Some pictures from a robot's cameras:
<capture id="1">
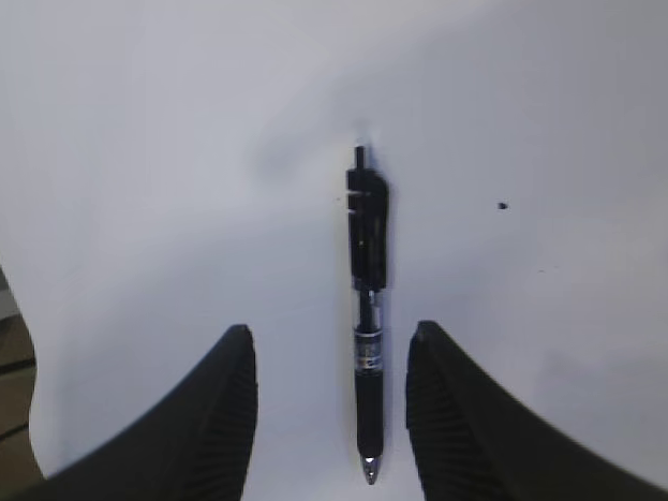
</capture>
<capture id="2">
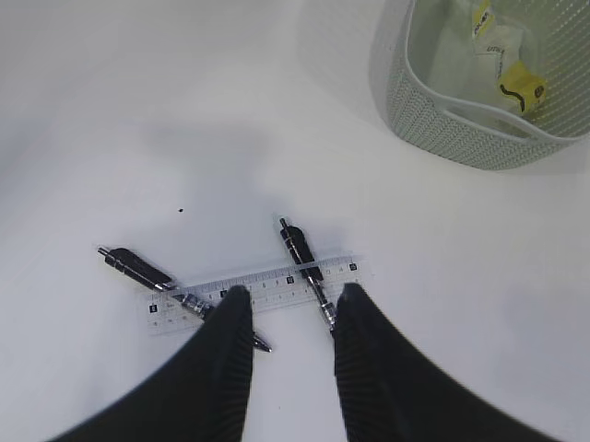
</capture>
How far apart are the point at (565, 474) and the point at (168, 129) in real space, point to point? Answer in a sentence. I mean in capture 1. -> Between the point at (565, 474) and the point at (168, 129), the distance is 19.0 centimetres.
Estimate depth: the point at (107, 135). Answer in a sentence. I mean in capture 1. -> The range from the camera to the point at (107, 135) is 21.6 centimetres.
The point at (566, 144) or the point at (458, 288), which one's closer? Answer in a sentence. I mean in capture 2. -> Between the point at (458, 288) and the point at (566, 144), the one that comes first in depth is the point at (566, 144).
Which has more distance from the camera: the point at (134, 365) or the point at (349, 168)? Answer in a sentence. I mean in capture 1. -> Of the point at (349, 168) and the point at (134, 365), the one farther from the camera is the point at (134, 365).
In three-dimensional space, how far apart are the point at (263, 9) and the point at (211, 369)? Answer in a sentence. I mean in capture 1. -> In the real scene, the point at (263, 9) and the point at (211, 369) are separated by 15.1 centimetres, point to point.
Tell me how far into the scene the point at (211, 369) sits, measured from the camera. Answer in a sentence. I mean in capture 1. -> The point at (211, 369) lies at roughly 9.5 centimetres from the camera.
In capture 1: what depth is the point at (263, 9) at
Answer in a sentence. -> The estimated depth of the point at (263, 9) from the camera is 19.6 centimetres.
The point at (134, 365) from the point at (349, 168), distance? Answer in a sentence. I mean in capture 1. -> The Euclidean distance from the point at (134, 365) to the point at (349, 168) measures 13.3 centimetres.
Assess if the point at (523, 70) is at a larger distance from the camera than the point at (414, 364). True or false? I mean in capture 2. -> true
